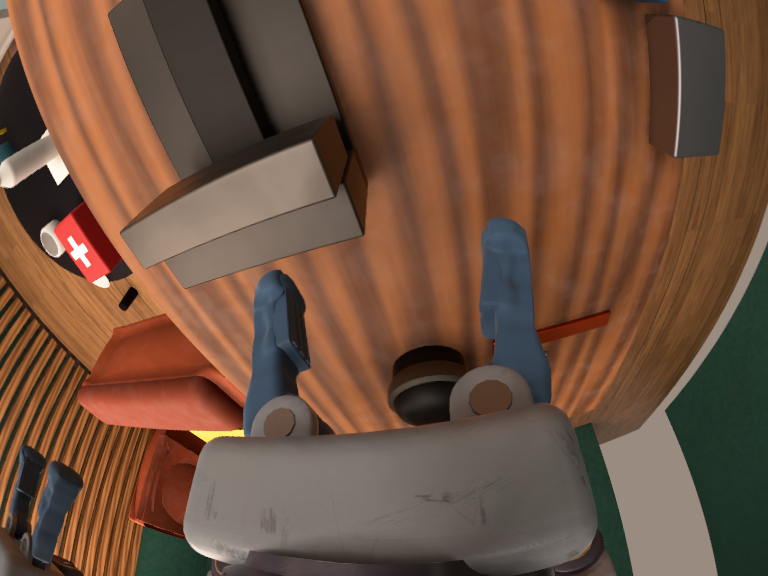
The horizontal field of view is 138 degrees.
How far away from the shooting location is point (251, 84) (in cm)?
19.4

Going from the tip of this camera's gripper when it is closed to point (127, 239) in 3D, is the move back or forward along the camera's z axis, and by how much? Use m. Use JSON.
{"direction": "forward", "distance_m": 0.046}

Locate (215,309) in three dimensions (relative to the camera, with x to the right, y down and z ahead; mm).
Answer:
(-217, 28, 372)

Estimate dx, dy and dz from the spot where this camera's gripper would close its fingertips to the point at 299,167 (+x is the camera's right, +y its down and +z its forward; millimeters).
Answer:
(-43, -52, 26)

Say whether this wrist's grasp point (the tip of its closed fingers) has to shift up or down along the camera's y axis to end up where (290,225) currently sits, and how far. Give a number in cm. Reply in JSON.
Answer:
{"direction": "up", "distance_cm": 3.1}

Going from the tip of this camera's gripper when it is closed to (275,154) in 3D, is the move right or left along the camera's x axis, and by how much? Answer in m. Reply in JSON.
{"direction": "left", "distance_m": 0.055}

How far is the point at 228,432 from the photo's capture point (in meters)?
1.158

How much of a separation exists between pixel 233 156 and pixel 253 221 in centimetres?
6.5

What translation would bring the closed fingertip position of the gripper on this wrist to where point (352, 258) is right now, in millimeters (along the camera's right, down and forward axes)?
(-33, -22, 204)

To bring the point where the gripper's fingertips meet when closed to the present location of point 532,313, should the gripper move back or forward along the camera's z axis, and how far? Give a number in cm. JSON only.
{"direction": "back", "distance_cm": 4.6}

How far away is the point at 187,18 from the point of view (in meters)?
0.134

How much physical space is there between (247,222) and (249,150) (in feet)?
0.183

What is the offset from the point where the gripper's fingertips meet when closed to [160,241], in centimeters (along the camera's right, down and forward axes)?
(-14.7, -2.2, 4.9)

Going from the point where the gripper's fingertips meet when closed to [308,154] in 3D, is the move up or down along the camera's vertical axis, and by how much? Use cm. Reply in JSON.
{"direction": "up", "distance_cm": 5.7}

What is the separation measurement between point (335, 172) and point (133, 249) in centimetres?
15.3

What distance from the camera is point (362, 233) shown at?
0.202 metres

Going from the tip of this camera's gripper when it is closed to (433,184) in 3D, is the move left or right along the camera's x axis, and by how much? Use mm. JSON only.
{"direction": "right", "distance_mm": 44}

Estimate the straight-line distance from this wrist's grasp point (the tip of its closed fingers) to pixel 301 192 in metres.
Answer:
0.070

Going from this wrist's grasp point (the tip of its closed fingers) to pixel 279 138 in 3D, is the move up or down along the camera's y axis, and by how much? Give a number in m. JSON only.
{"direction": "up", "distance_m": 0.084}

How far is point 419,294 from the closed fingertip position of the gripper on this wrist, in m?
0.242
